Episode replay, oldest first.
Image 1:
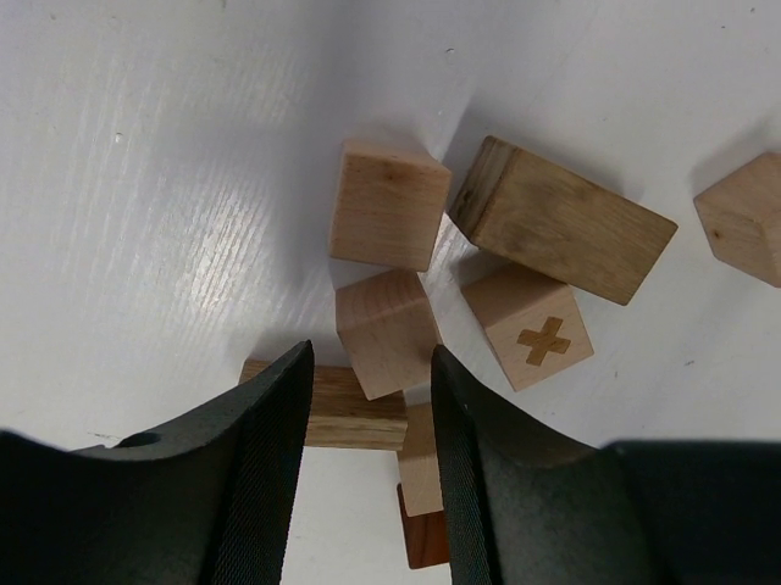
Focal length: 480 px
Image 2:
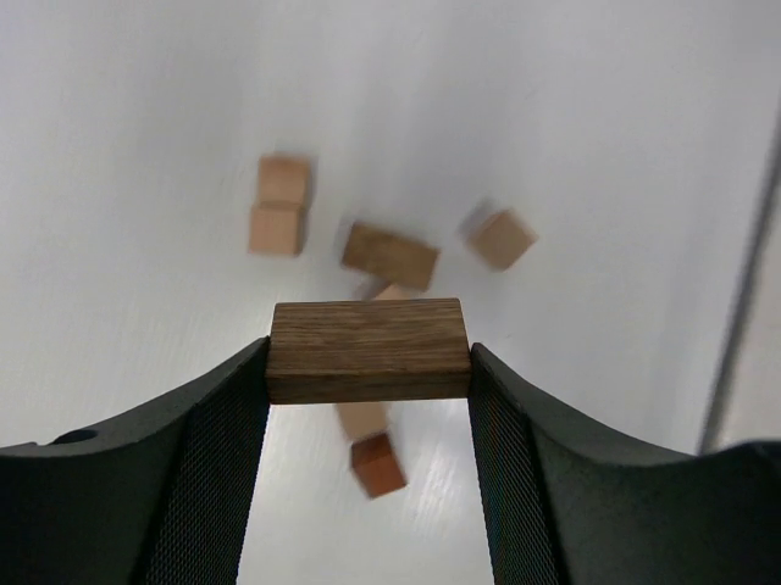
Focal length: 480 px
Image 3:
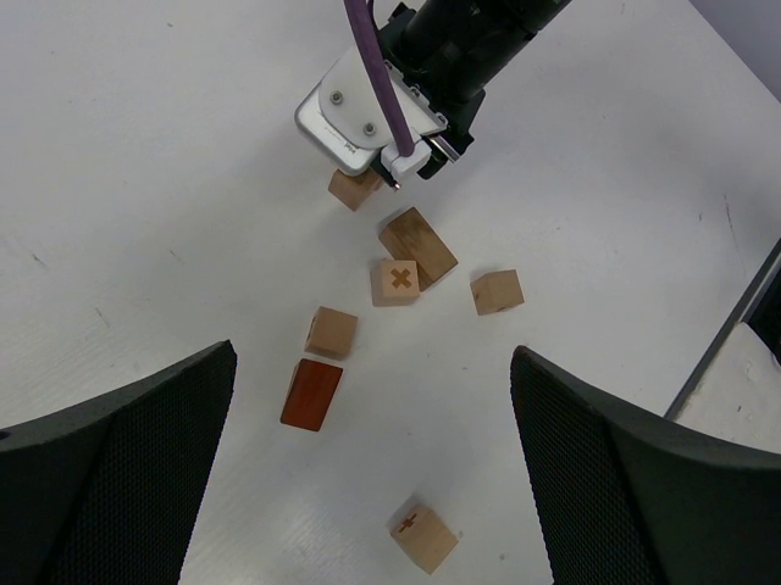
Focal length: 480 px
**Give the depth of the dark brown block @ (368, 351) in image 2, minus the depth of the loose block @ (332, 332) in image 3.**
-20.1 centimetres.

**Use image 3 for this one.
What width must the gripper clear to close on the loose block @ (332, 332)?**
~3.2 centimetres.

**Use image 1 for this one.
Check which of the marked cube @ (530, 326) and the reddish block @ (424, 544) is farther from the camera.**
The reddish block.

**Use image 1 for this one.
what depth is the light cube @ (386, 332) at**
~14.5 centimetres.

